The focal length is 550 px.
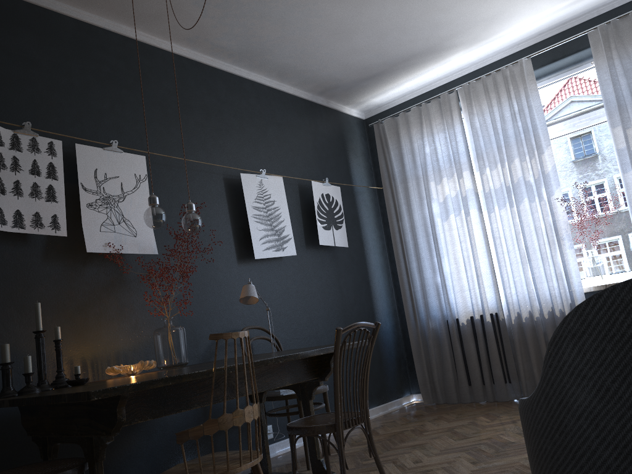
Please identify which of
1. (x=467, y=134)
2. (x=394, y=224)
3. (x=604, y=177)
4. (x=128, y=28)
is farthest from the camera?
(x=394, y=224)

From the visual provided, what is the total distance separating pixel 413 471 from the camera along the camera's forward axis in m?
2.92

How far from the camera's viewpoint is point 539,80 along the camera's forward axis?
485cm

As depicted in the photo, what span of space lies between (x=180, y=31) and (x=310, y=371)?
2.53 meters

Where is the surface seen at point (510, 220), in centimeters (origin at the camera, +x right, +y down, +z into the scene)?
(164, -22, 462)

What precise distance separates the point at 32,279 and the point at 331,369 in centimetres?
165

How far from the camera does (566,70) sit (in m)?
4.71

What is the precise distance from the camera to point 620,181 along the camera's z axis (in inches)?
175

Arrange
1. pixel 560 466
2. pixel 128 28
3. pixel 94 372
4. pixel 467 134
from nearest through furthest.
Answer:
pixel 560 466 → pixel 94 372 → pixel 128 28 → pixel 467 134

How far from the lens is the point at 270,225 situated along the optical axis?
422 centimetres

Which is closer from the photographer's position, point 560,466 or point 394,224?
point 560,466

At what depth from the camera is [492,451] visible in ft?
10.1

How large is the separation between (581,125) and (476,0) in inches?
57.4

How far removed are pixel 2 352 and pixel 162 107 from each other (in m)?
1.99

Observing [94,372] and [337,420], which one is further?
[94,372]

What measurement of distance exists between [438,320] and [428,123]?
1838mm

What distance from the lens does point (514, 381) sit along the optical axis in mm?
4556

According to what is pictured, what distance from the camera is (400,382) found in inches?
208

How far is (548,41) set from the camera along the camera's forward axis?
4.62 m

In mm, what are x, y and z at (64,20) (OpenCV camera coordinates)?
(-1547, -1388, 3365)

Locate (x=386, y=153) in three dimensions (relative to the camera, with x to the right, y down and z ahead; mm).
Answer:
(694, -915, 5423)

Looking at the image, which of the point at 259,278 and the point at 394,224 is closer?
the point at 259,278

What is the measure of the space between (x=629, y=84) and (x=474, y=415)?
2727 millimetres
